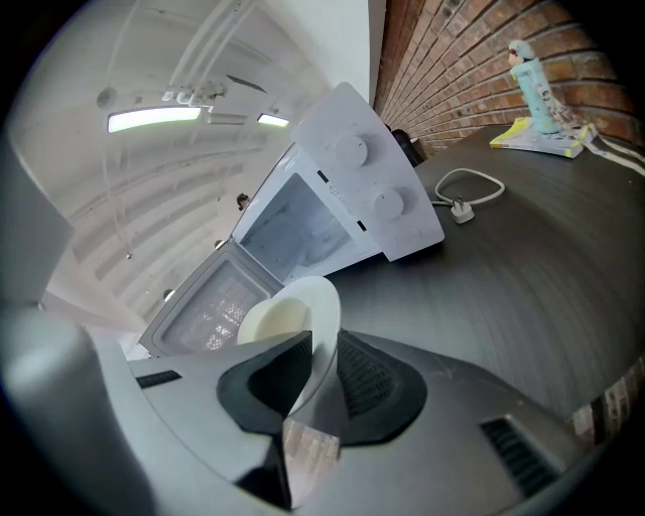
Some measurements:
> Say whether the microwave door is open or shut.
The microwave door is open.
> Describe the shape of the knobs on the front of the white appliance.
The knobs are round.
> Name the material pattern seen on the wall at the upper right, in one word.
Brick
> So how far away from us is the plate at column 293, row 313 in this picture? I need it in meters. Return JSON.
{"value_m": 0.129}
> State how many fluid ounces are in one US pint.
There are 16 US fluid ounces in one US pint.
